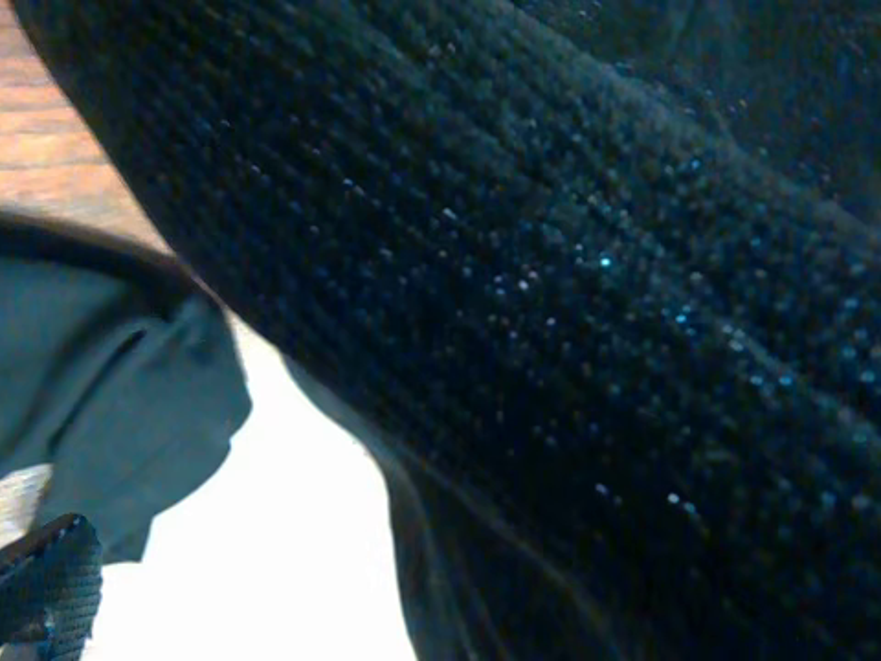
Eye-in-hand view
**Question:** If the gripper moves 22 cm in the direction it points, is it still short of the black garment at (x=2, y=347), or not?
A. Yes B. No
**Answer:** B. No

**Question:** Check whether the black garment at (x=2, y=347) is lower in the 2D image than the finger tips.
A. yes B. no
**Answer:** B. no

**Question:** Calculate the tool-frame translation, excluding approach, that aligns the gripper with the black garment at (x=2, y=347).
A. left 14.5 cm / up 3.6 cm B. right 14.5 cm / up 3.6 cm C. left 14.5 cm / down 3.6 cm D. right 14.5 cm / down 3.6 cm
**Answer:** C. left 14.5 cm / down 3.6 cm

